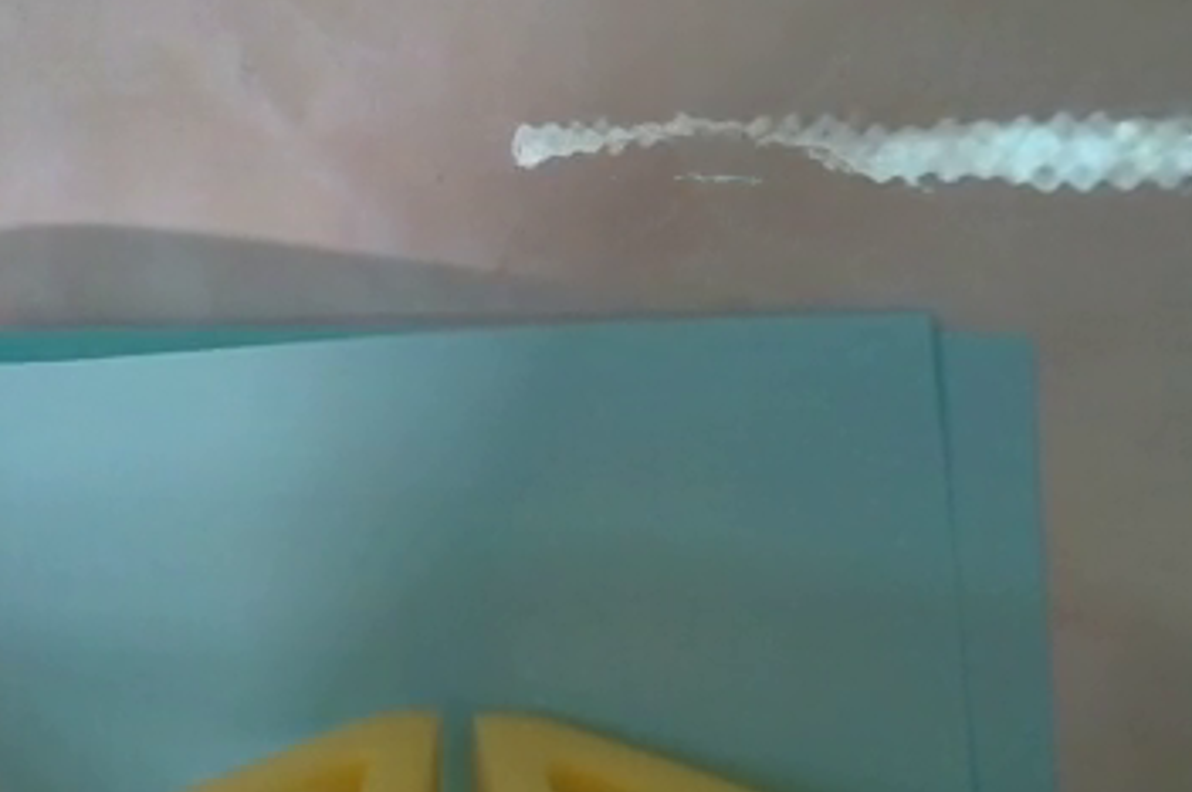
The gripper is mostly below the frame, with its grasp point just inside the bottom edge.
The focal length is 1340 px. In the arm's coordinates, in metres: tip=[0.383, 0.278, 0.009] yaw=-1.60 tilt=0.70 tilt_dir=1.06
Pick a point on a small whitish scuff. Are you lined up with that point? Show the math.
Small whitish scuff: at (1034, 154)
Going straight down, the gripper lands at: (489, 759)
Error right in the image ≈ 0.035 m
Error up in the image ≈ 0.045 m
Image right, in the arm's axes = (cos(yaw), sin(yaw)) = (cos(-1.60), sin(-1.60)) = (-0.029, -1.000)
Image up, in the arm's axes = (-sin(yaw), cos(yaw)) = (1.000, -0.029)
Move = error right × image right + error up × image up = 0.035 × (-0.029, -1.000) + 0.045 × (1.000, -0.029) = (0.044, -0.036) m
Target = tip + move = (0.383, 0.278) + (0.044, -0.036) = (0.427, 0.242) m
Length of the move = √(0.044² + (-0.036)²) = 0.057 m
Lined up (within 0.02 m)? 0.057 ≥ 0.02, so no
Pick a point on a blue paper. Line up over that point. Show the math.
Blue paper: at (709, 543)
Going straight down, the gripper lands at: (489, 759)
Error right in the image ≈ 0.017 m
Error up in the image ≈ 0.021 m
Image right, in the arm's axes = (cos(yaw), sin(yaw)) = (cos(-1.60), sin(-1.60)) = (-0.029, -1.000)
Image up, in the arm's axes = (-sin(yaw), cos(yaw)) = (1.000, -0.029)
Move = error right × image right + error up × image up = 0.017 × (-0.029, -1.000) + 0.021 × (1.000, -0.029) = (0.021, -0.018) m
Target = tip + move = (0.383, 0.278) + (0.021, -0.018) = (0.404, 0.260) m
Length of the move = √(0.021² + (-0.018)²) = 0.028 m
Lined up before moving (within 0.02 m)? 0.028 ≥ 0.02, so no
